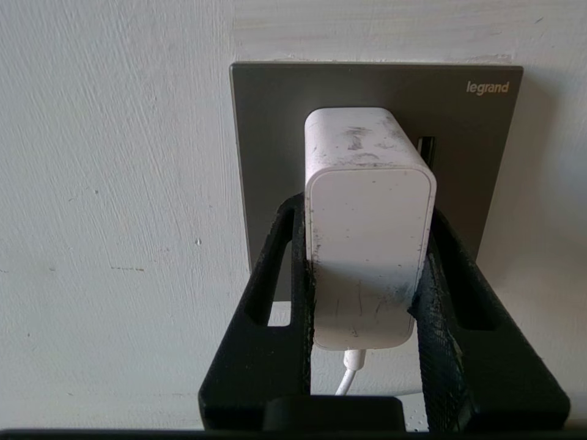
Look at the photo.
<question>How wide do my fingers need to spread to hold the adapter?
[A] 0.018 metres
[B] 0.030 metres
[C] 0.049 metres
[D] 0.080 metres</question>
<answer>[B]</answer>
<question>How much distance separates the camera from the dark grey wall socket?
[A] 0.074 metres
[B] 0.210 metres
[C] 0.125 metres</question>
<answer>[C]</answer>
<question>What's the biggest dimension of the adapter?
[A] 0.073 metres
[B] 0.043 metres</question>
<answer>[A]</answer>
